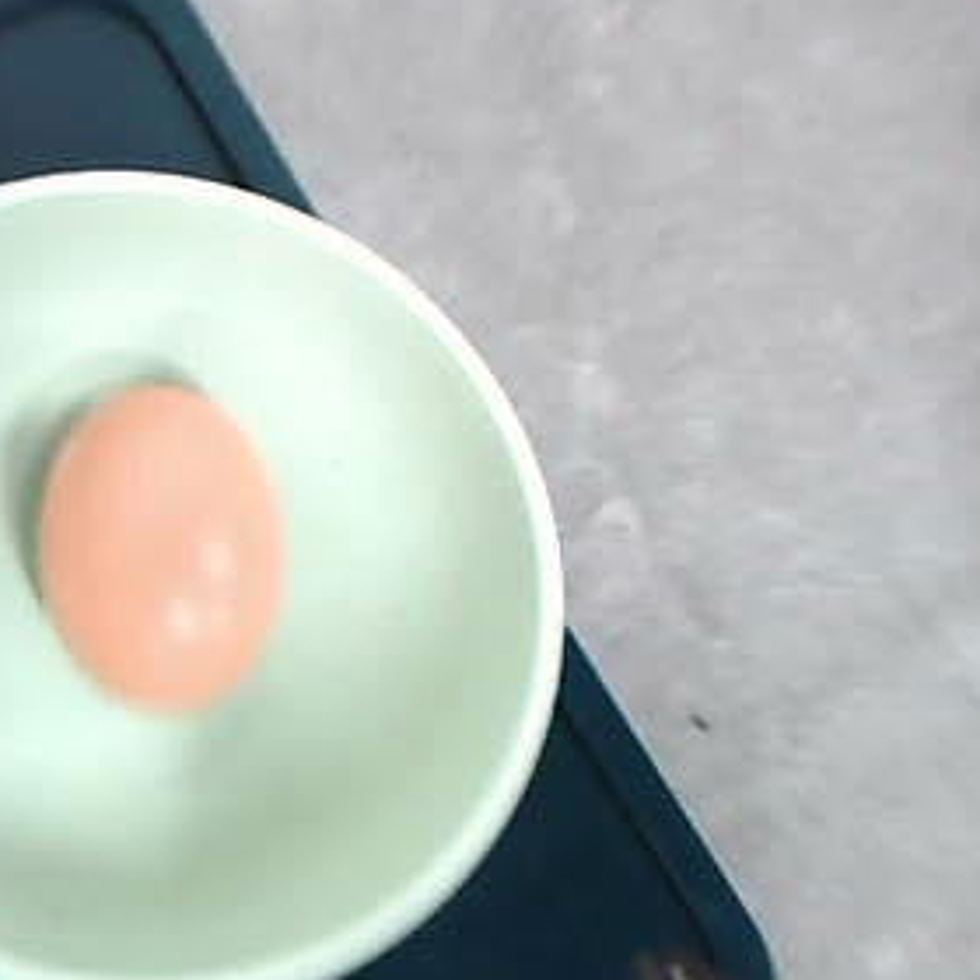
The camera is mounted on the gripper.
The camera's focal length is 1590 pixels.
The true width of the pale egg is 4.6 centimetres.
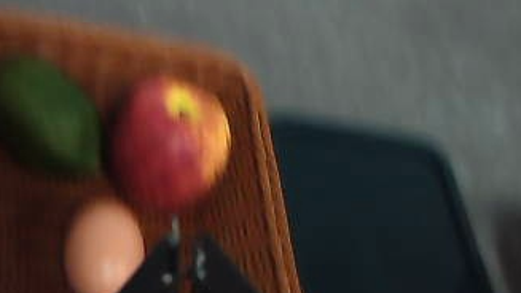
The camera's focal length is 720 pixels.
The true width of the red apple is 6.7 centimetres.
